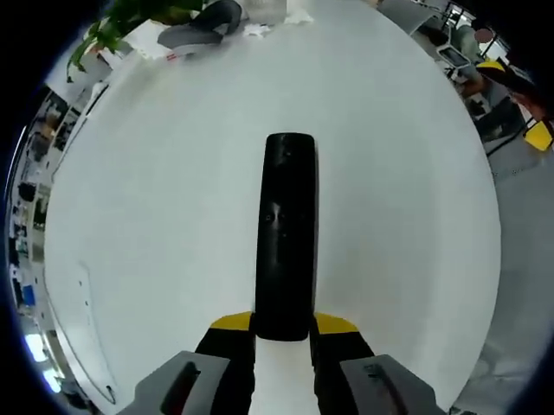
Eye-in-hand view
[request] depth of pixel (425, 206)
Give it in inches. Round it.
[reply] About 5 in.
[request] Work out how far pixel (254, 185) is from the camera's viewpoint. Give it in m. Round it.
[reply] About 0.14 m.
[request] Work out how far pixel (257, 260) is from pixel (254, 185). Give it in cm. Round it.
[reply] About 6 cm.
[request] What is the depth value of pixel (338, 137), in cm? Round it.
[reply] About 14 cm.
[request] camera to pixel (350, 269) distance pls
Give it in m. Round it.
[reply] About 0.12 m.
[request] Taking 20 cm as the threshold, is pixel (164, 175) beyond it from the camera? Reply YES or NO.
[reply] NO.
